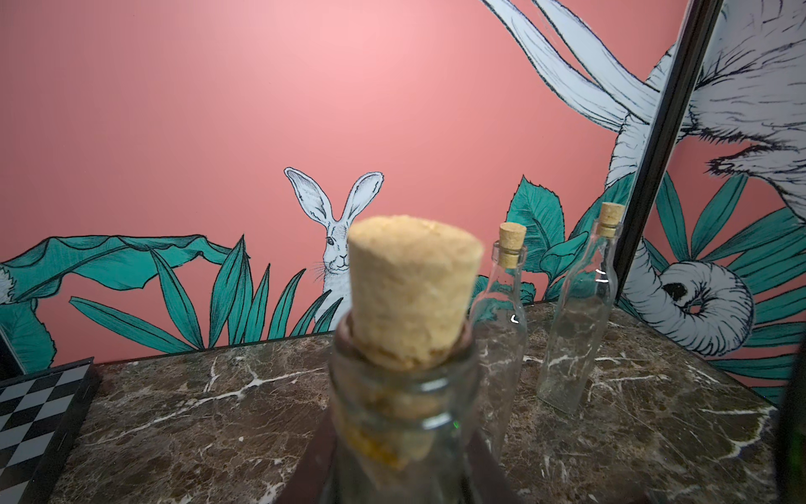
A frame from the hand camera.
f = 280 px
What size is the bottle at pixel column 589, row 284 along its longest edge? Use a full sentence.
At full length, the bottle at pixel column 589, row 284 measures close to 273 mm.
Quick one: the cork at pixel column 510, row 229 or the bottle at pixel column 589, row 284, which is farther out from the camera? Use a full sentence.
Seen from the camera, of the bottle at pixel column 589, row 284 and the cork at pixel column 510, row 229 the further one is the bottle.
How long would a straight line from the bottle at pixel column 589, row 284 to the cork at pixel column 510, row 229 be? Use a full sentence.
Between the bottle at pixel column 589, row 284 and the cork at pixel column 510, row 229, the distance is 170 mm.
